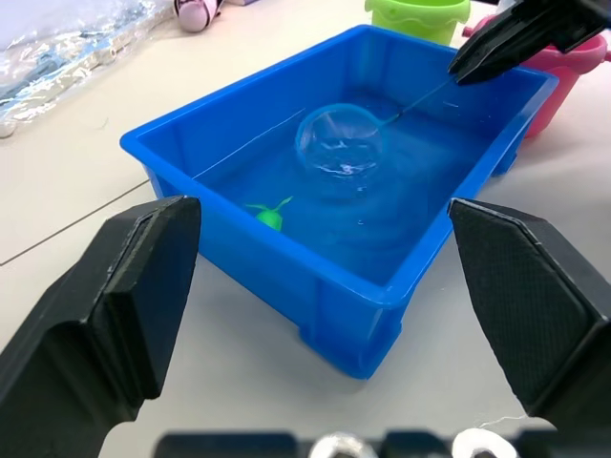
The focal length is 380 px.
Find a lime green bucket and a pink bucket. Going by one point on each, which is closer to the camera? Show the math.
Lime green bucket: at (427, 19), depth: about 39.7 cm
Pink bucket: at (569, 66), depth: about 29.6 cm
Compare the depths: 29.6 < 39.7
Closer: pink bucket
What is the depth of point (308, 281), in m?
0.176
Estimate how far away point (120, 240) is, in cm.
6.6
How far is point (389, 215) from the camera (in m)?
0.273
